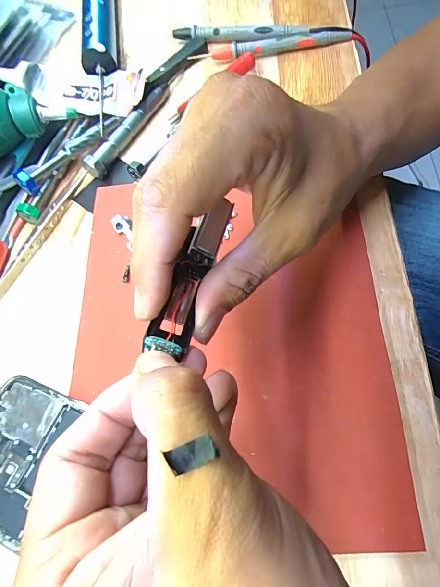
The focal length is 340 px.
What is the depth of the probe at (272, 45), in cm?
31.5
